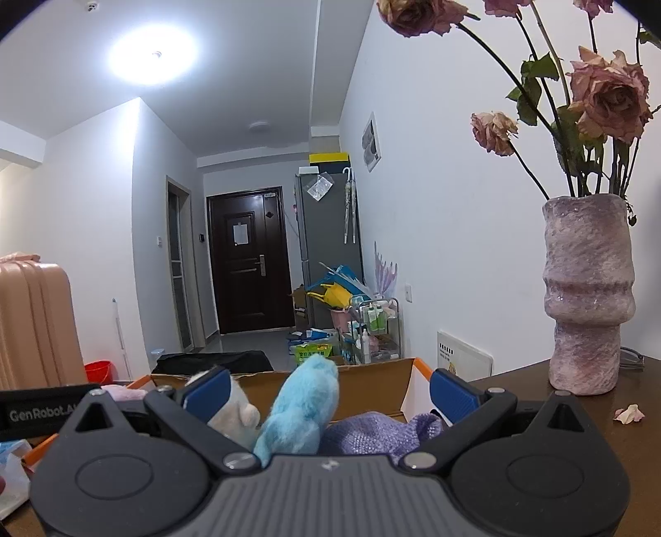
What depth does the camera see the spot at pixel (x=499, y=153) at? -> 33 cm
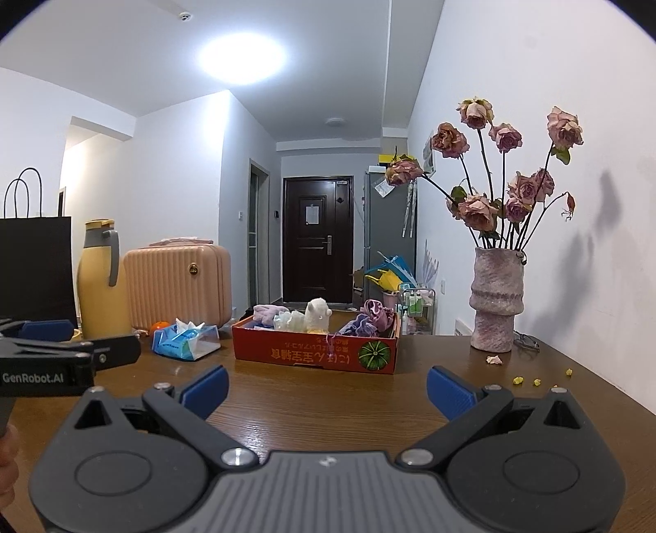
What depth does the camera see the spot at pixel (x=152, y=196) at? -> 286 cm
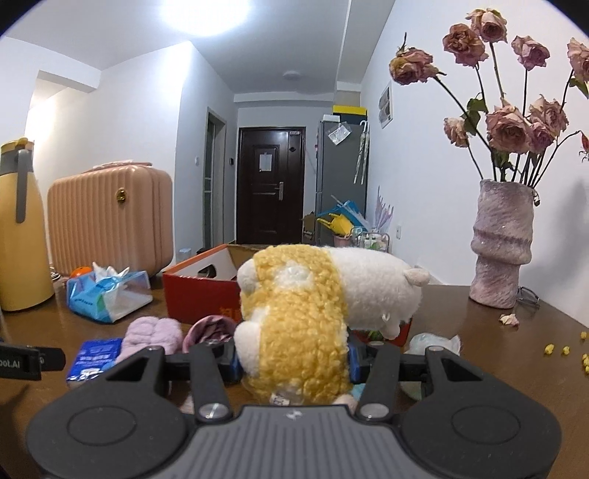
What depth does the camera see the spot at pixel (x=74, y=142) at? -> 236 cm
